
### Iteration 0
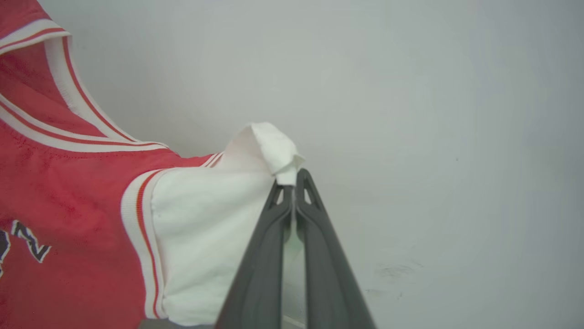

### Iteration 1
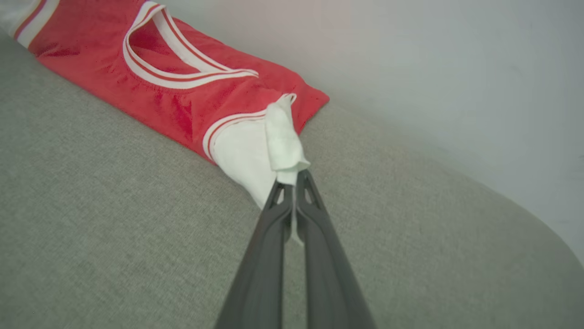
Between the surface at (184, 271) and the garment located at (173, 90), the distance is 175 mm.
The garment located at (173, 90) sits 230 mm from the camera.
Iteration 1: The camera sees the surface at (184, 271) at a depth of 156 mm.
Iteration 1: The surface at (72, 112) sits 201 mm from the camera.
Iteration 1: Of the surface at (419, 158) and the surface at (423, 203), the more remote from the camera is the surface at (419, 158).
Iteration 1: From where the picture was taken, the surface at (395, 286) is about 183 mm away.
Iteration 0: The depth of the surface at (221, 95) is 352 mm.
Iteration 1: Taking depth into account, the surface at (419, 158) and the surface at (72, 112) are 381 mm apart.
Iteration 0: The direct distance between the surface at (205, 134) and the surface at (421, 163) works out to 366 mm.
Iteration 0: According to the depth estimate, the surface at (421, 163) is 357 mm from the camera.
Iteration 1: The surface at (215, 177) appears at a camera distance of 197 mm.
